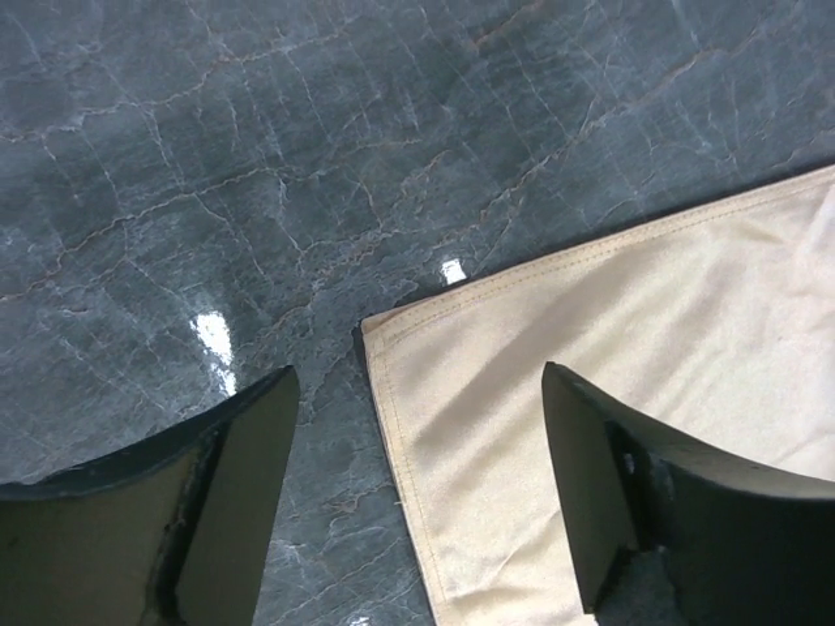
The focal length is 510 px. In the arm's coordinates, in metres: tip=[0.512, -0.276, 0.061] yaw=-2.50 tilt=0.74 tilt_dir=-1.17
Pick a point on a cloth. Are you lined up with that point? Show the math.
Cloth: at (694, 313)
Where the gripper would land if lowered vertically: (396, 346)
Gap right in the picture ~ 0.129 m
Gap up in the picture ~ 0.006 m
Picture right, in the arm's axes = (cos(yaw), sin(yaw)) = (cos(-2.50), sin(-2.50)) = (-0.801, -0.598)
Picture up, in the arm's axes = (-sin(yaw), cos(yaw)) = (0.598, -0.801)
Move = gap right * picture right + gap up * picture up = 0.129 * (-0.801, -0.598) + 0.006 * (0.598, -0.801) = (-0.100, -0.082) m
Goal = tip + move = (0.512, -0.276) + (-0.100, -0.082) = (0.412, -0.358) m
Distance to move = sqrt((-0.100)**2 + (-0.082)**2) = 0.129 m
Lined up (within 0.02 m)? 0.129 >= 0.02, so no
